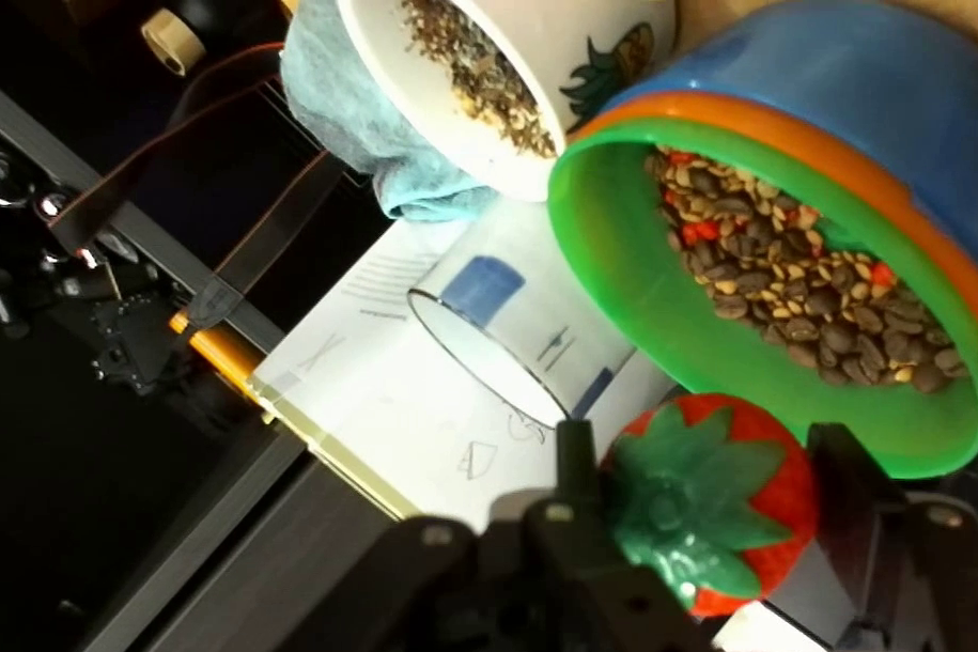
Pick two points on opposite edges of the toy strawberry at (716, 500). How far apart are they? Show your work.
Real size ≈ 4.1 cm
Endpoints: (628, 426), (792, 565)
Apparent size = √((792 - 628)² + (565 - 426)²) = 215 px
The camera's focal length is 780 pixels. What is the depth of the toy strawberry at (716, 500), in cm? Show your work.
Distance from the camera = focal length × real size / apparent size = 780 × 4.1 / 215 = 14.9 cm
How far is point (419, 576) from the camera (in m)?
0.105
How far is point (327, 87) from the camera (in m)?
0.372
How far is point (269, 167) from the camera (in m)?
1.000
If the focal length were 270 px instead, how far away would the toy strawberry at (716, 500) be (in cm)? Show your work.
Distance from the camera = focal length × real size / apparent size = 270 × 4.1 / 215 = 5.1 cm
